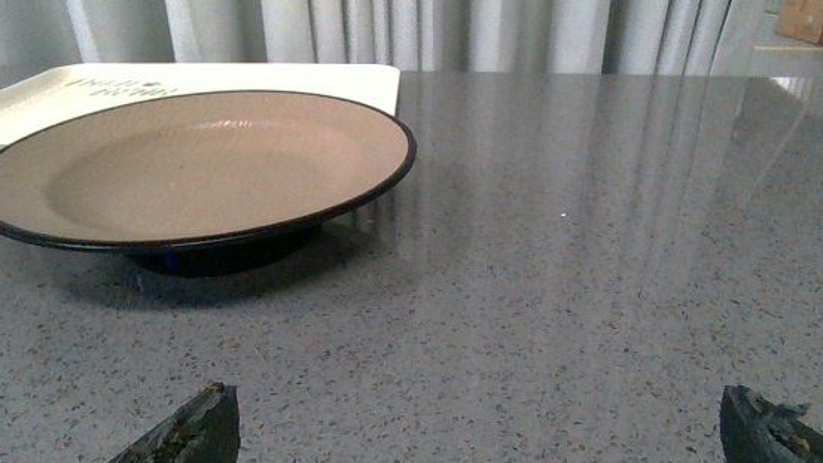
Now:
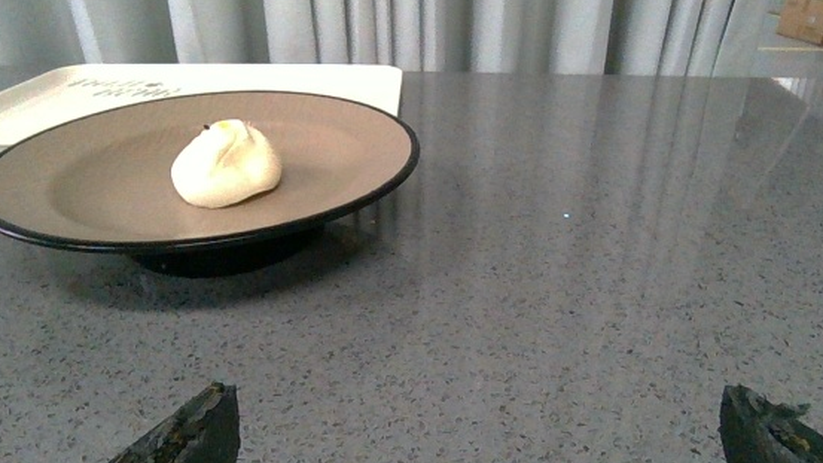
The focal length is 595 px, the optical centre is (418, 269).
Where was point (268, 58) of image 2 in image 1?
[266, 58]
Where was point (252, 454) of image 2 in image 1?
[248, 453]
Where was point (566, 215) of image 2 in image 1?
[563, 214]
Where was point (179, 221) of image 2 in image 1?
[175, 220]
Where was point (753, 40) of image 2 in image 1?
[751, 40]
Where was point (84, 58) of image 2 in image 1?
[81, 58]
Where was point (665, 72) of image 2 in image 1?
[663, 71]
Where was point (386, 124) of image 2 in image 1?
[383, 123]
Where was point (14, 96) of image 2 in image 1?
[11, 95]
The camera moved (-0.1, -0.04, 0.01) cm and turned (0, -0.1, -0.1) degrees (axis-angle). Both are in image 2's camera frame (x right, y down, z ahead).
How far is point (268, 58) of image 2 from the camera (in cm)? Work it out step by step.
In image 1: (266, 58)
Lens distortion: small
With the camera's turn undone = (266, 58) rotated by (0, 0.1, 0.1) degrees = (267, 58)
Shift in x = 267 - 268 = -1 px, too small to triangulate
Depth by eye ≈ 73.8 cm
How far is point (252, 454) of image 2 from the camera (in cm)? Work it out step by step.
In image 1: (248, 453)
Lens distortion: small
With the camera's turn undone = (248, 453) rotated by (0, 0.1, 0.1) degrees = (249, 453)
Shift in x = 249 - 252 = -3 px, too small to triangulate
Depth by eye ≈ 19.8 cm
